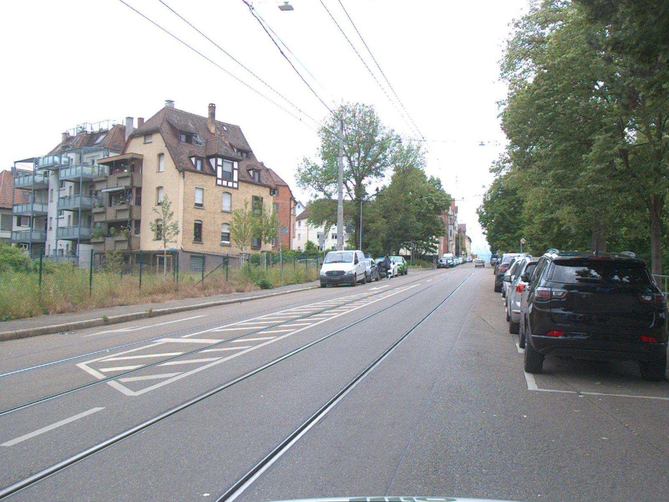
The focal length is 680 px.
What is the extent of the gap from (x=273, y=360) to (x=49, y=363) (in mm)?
3233

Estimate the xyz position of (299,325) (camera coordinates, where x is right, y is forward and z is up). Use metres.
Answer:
(-0.77, 14.97, -1.56)

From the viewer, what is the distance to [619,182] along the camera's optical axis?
2264 cm

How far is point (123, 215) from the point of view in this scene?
66066 mm

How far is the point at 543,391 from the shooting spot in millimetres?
7656

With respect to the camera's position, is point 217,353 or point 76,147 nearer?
point 217,353

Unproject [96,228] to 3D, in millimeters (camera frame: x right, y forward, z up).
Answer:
(-25554, 73848, 2325)

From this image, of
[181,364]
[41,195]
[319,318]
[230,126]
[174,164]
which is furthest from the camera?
[41,195]

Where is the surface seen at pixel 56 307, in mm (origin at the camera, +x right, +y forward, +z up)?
(-6847, 17029, -1320)

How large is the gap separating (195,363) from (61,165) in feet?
229

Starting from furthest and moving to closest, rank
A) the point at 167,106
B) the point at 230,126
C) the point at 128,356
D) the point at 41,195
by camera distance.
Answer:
the point at 41,195 > the point at 230,126 > the point at 167,106 > the point at 128,356

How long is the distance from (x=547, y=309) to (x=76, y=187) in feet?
240

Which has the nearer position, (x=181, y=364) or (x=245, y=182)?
(x=181, y=364)

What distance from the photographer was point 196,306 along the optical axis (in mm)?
20958

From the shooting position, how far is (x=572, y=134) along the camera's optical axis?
2527 centimetres

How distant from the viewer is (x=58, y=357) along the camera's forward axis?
10.4 m

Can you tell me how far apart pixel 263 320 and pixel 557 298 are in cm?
898

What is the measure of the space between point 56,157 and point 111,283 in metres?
59.1

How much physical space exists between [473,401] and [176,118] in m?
64.9

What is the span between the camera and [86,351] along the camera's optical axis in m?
11.1

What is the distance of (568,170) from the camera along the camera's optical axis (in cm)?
2117

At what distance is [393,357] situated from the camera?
33.3 ft

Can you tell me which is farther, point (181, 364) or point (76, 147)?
point (76, 147)
